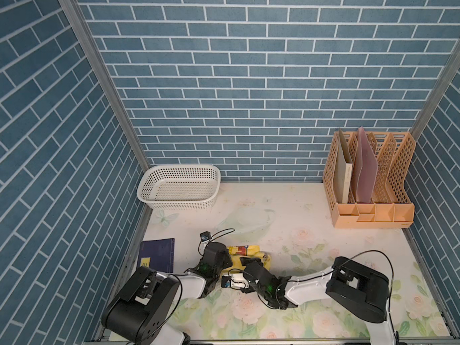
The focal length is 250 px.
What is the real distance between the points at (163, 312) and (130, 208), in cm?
73.0
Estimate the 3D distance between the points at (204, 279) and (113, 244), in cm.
49.4
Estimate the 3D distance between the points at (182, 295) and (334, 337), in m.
0.521
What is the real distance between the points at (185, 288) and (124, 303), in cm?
13.8
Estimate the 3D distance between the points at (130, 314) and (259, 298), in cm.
37.4
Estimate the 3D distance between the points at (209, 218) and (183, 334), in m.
0.528
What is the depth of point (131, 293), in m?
0.472
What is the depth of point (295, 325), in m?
0.820
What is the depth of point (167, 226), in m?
1.066
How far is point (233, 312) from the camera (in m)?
0.840
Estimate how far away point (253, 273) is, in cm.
69.3
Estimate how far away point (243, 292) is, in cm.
83.3
